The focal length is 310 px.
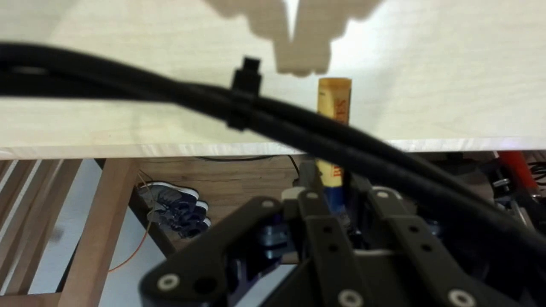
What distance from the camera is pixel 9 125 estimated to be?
235mm

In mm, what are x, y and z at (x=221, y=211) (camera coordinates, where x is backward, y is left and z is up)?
(-1748, 297, -320)

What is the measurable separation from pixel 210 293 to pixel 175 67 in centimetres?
15.2

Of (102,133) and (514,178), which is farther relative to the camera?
(514,178)

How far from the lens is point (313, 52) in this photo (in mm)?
189

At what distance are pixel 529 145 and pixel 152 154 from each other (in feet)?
0.99

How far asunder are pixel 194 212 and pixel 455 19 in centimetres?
161.8

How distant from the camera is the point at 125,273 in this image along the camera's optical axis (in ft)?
5.22

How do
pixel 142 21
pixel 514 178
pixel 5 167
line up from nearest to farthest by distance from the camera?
pixel 142 21 → pixel 514 178 → pixel 5 167

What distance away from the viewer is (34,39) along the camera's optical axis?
0.18 meters

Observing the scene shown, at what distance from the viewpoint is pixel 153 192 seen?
156.5 centimetres

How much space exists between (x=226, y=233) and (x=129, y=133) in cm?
17.3

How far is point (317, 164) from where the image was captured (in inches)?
6.30

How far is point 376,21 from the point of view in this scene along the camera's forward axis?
17.4cm

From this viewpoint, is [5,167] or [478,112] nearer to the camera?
[478,112]

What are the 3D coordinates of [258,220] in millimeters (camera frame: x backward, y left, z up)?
(-110, 6, -23)

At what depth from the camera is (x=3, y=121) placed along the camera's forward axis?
233 mm

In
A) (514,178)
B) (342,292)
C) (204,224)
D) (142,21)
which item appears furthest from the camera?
(204,224)

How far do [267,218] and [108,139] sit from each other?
188 millimetres

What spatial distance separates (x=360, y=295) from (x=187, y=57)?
0.17m

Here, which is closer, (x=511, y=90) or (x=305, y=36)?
(x=305, y=36)

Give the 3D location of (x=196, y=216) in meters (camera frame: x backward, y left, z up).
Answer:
(-1.679, 0.423, -0.334)

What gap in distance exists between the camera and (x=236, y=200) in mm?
1667
